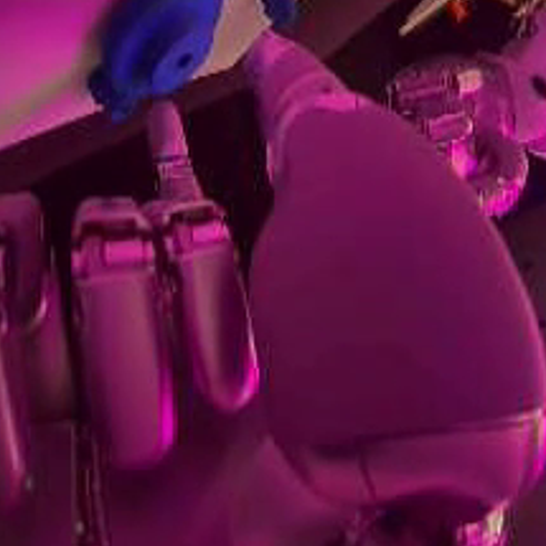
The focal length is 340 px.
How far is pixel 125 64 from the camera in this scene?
0.12 m

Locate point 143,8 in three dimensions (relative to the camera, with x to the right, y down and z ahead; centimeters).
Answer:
(-5.0, -7.8, 10.8)

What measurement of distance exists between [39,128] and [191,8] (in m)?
0.10

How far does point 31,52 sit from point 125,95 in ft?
0.17

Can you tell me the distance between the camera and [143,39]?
11.9 centimetres

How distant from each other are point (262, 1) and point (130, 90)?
9.7cm

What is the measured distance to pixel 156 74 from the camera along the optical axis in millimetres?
133

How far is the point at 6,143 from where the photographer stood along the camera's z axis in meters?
0.14

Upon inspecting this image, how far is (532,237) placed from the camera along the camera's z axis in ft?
7.58

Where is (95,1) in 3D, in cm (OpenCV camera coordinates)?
(-6.7, -7.7, 9.9)

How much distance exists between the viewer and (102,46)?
12.8cm

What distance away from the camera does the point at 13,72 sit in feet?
0.33

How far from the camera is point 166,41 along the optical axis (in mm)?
124

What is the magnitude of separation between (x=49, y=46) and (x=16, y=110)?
3.7 centimetres

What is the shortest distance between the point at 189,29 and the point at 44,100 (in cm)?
7.6

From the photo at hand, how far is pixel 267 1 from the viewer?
0.18 m

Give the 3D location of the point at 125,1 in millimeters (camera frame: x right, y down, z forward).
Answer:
(-59, -83, 109)
